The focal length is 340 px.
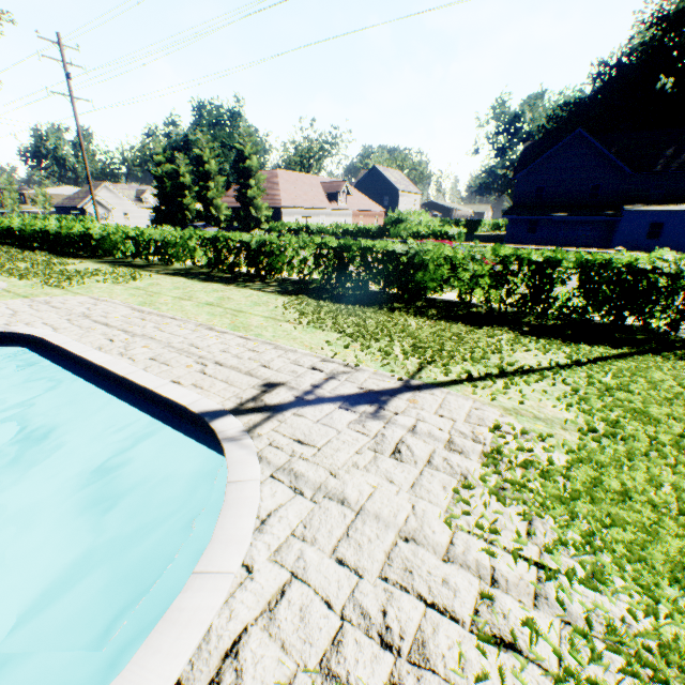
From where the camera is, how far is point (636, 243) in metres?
31.0

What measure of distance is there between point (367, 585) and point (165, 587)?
4.65 m

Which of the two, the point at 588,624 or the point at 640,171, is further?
the point at 640,171

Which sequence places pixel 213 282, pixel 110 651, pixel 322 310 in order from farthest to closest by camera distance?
pixel 213 282 → pixel 322 310 → pixel 110 651

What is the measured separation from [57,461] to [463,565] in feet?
31.1

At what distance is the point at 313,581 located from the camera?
2531 millimetres

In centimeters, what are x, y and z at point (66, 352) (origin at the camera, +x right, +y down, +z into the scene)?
(-550, 20, 684)

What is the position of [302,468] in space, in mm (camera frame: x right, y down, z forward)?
(-430, 1346, 3666)

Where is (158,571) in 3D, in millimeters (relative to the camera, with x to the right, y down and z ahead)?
(-3031, 3774, 5656)

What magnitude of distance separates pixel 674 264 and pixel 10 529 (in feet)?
46.2

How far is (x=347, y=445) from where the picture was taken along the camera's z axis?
404 centimetres

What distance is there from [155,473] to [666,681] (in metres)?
6.68

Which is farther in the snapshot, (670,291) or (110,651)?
(670,291)

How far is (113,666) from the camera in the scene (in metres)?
4.41

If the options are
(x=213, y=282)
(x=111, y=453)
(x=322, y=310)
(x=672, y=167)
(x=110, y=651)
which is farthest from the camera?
(x=672, y=167)

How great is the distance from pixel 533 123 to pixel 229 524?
286 ft

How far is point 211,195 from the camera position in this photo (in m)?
38.3

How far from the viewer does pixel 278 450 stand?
3.94 m

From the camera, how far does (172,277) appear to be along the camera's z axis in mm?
14430

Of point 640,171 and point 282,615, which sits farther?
point 640,171

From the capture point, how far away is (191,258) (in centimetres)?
1581

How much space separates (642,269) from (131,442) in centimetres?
1122

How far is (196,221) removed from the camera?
4172cm
